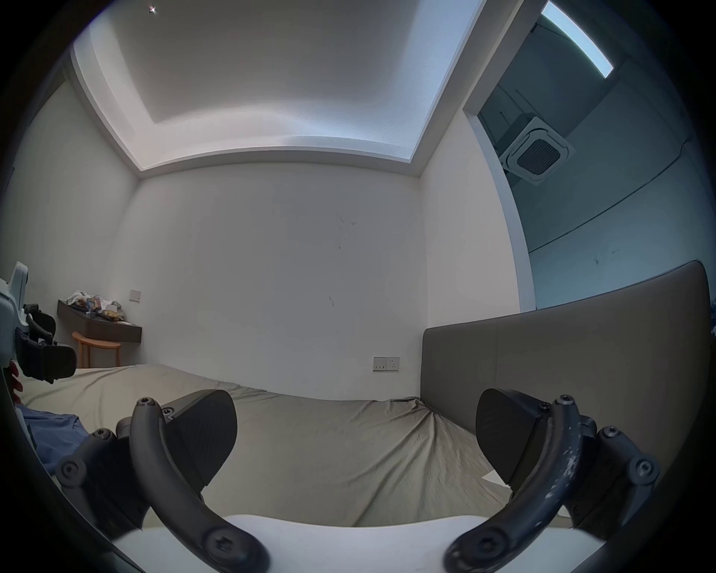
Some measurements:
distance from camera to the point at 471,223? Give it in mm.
Depth: 994 mm.
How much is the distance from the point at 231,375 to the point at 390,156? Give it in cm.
Looks like 213 cm.
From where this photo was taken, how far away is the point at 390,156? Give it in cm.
The camera is 162 cm from the point at 390,156.
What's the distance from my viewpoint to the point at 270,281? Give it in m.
About 1.38 m.
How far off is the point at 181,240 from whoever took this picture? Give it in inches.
Depth: 53 in.
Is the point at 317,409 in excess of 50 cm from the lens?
yes
